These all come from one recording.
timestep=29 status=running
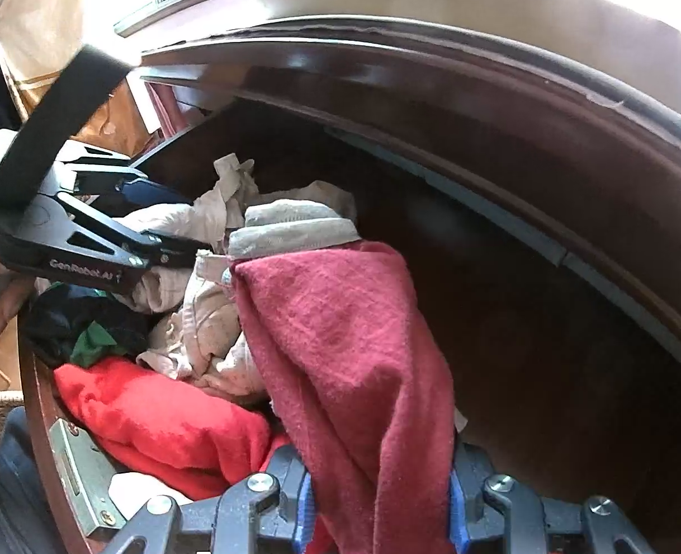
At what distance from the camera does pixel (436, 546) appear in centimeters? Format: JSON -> {"value_cm": 5.6}
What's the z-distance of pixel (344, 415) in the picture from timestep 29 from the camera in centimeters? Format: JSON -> {"value_cm": 6.8}
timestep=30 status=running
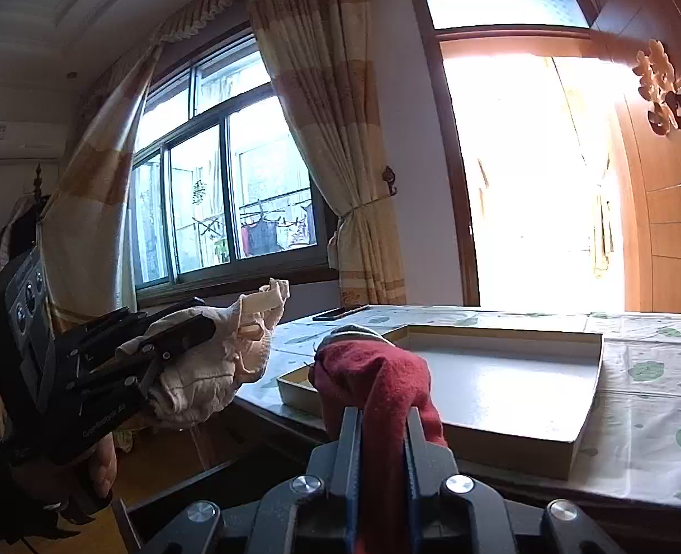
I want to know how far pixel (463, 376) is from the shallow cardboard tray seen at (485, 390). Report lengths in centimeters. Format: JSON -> {"value_cm": 4.0}
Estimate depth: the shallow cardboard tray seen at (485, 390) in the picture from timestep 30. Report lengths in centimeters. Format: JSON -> {"value_cm": 25.8}
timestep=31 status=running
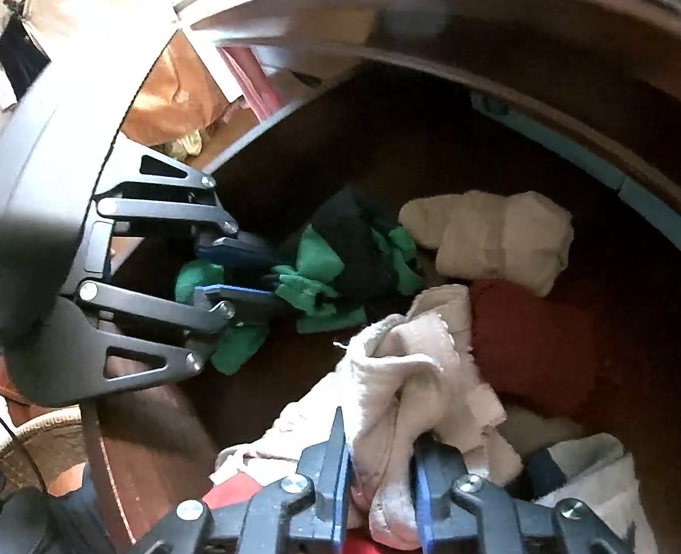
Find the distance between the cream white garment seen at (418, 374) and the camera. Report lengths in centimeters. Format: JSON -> {"value_cm": 7.2}
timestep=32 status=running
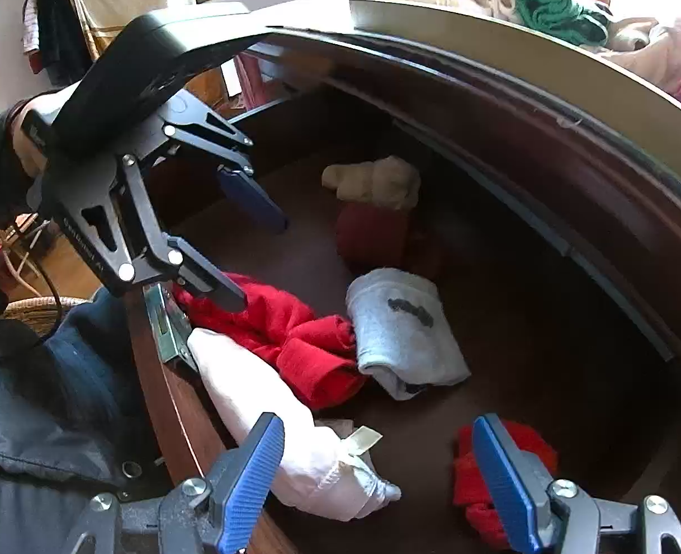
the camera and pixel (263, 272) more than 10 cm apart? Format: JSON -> {"value": true}
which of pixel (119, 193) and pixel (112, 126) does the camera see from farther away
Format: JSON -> {"value": "pixel (119, 193)"}
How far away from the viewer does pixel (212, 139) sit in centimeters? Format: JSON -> {"value_cm": 20.0}
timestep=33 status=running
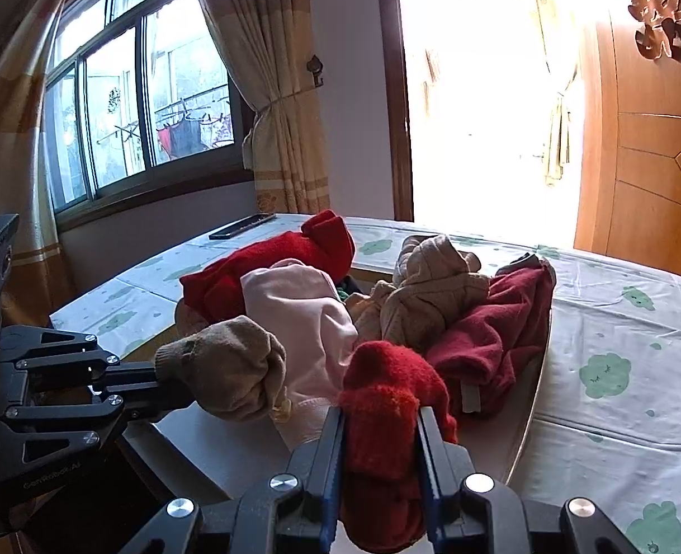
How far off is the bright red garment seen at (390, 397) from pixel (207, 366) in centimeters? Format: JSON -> {"value_cm": 8.8}
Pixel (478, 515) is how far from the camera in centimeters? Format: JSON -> {"value_cm": 5.8}
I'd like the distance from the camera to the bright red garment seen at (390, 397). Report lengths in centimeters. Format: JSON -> {"value_cm": 9.6}
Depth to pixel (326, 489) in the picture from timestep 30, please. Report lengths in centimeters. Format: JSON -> {"value_cm": 6.1}
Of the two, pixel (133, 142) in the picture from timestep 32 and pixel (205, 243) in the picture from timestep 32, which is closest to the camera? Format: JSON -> {"value": "pixel (133, 142) in the picture from timestep 32"}
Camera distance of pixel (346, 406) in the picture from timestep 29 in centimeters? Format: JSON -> {"value_cm": 6.8}
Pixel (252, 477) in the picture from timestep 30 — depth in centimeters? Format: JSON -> {"value_cm": 28.6}
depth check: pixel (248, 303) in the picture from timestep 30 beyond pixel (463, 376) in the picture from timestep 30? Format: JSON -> {"value": false}
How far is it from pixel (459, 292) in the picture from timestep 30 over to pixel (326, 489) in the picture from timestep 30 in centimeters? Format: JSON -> {"value_cm": 119.4}
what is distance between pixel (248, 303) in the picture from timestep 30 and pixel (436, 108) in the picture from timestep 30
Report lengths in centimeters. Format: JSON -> {"value_cm": 123.7}
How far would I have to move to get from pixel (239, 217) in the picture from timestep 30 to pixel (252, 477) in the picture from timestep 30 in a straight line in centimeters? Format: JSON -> {"value_cm": 150.7}
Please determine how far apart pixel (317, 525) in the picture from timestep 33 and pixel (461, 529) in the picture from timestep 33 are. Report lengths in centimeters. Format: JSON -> {"value_cm": 3.2}
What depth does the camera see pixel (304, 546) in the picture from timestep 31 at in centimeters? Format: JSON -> {"value_cm": 5.0}
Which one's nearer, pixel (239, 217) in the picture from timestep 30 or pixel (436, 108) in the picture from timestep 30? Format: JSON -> {"value": "pixel (436, 108) in the picture from timestep 30"}
